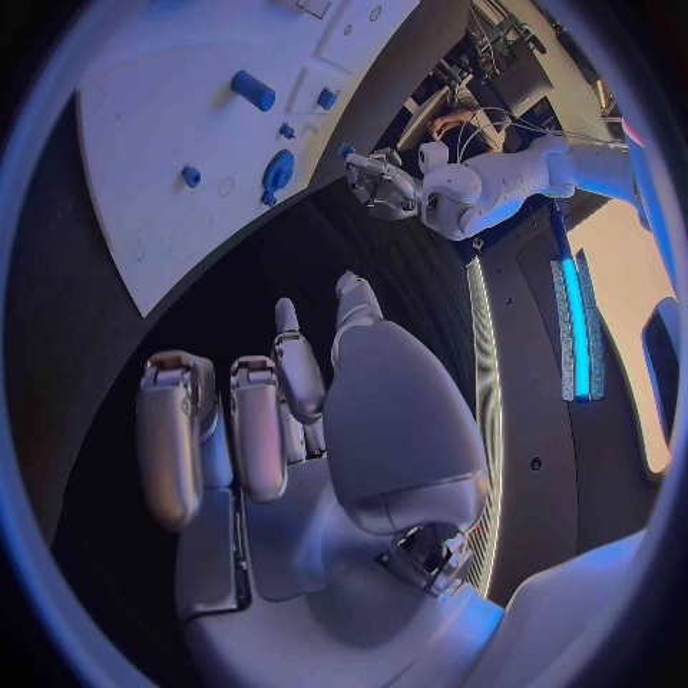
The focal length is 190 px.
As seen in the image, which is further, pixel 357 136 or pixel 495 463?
pixel 495 463

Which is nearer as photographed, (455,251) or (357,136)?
(357,136)

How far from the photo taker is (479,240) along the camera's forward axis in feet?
6.516

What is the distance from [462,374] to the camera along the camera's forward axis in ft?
4.214

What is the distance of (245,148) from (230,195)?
2.21 inches

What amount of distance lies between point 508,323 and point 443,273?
0.718 metres

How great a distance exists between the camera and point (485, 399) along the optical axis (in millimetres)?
1272

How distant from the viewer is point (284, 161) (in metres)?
0.236

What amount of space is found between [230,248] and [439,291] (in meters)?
1.471

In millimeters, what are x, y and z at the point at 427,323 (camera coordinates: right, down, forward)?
(560, -102, 1134)

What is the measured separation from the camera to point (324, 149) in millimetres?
339

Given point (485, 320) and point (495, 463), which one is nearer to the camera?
point (495, 463)

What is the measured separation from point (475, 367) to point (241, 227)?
6.161 feet

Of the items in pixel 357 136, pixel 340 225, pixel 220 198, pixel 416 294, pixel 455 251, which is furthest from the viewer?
pixel 455 251

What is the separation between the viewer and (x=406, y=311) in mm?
1016

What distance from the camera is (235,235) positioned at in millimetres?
289

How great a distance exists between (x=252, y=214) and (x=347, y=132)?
286 millimetres

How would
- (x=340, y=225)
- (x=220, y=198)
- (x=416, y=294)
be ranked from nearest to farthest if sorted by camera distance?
(x=220, y=198) < (x=340, y=225) < (x=416, y=294)

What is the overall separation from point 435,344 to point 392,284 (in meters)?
0.424

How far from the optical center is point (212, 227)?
21.3 centimetres

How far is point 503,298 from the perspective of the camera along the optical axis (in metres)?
1.490

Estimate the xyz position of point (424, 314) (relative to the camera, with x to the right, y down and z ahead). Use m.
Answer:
(0.544, -0.146, 1.139)

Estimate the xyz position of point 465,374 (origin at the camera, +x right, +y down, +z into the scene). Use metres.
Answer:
(0.992, 0.195, 1.319)
